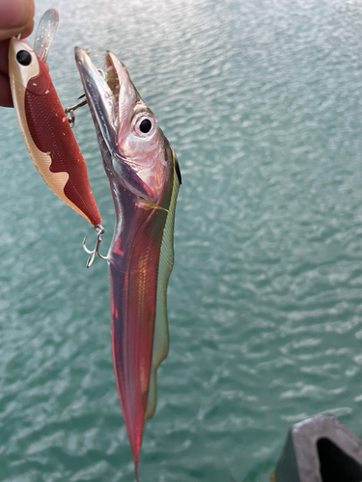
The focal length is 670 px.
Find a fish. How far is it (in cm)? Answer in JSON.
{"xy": [133, 232], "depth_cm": 28.3}
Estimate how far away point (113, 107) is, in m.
0.258
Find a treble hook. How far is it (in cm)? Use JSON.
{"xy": [97, 244], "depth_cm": 29.6}
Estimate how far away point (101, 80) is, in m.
0.255
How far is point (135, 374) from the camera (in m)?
0.320
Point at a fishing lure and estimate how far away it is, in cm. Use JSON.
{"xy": [49, 122], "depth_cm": 27.5}
